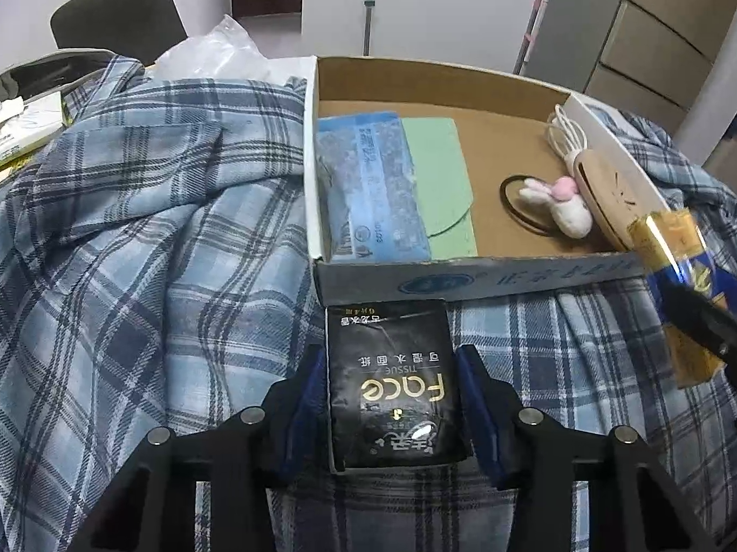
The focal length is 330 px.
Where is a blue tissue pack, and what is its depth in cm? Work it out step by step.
Location: (366, 164)
Opposite edges: (326, 195), (415, 184)
Size in the image = sqrt((415 - 326)^2 + (195 - 184)^2) = 90 px
True size: about 3.7 cm
Depth = focal length * true size / size in the image = 330 * 3.7 / 90 = 13.6 cm
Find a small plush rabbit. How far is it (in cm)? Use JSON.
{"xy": [564, 200], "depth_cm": 17.4}
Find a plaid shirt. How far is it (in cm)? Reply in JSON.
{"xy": [165, 205], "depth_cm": 14.2}
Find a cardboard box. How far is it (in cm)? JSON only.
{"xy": [500, 113], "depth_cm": 26.7}
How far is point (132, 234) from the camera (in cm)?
13.0
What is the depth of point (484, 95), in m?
0.250
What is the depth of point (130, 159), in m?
0.135
